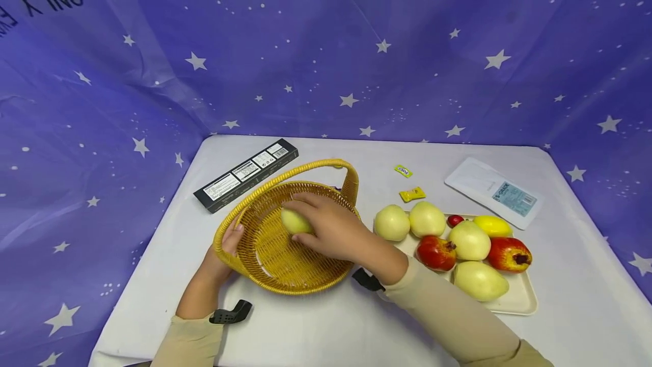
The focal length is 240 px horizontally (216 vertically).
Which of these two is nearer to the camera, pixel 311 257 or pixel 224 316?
pixel 224 316

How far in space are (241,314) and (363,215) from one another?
0.33 meters

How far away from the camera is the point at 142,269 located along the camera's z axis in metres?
0.50

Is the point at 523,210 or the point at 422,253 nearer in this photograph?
the point at 422,253

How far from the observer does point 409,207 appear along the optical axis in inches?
22.77

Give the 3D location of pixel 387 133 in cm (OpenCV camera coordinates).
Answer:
(17.3, -16.1, 69.0)

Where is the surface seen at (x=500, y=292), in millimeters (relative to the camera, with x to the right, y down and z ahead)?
(303, 210, 419)

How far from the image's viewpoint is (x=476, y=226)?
483 mm

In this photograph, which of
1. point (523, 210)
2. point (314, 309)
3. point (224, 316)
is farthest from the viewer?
point (523, 210)

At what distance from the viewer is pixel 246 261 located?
45.3cm

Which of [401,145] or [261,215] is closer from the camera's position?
[261,215]

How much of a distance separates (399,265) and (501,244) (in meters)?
0.28

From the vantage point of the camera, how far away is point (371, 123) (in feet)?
2.17

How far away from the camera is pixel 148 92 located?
52.4 centimetres

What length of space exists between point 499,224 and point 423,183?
0.19 meters

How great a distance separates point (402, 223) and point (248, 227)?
1.062 ft

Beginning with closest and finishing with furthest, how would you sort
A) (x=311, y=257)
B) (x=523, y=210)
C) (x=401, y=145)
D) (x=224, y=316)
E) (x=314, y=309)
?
(x=224, y=316) → (x=314, y=309) → (x=311, y=257) → (x=523, y=210) → (x=401, y=145)

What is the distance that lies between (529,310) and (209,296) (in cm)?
58.4

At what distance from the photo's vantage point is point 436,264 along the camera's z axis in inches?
17.70

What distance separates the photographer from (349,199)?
477mm

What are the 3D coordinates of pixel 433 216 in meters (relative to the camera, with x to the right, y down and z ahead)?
(0.220, 0.076, 0.494)

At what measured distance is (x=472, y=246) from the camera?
46.2 cm

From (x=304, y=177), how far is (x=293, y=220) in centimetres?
35.7
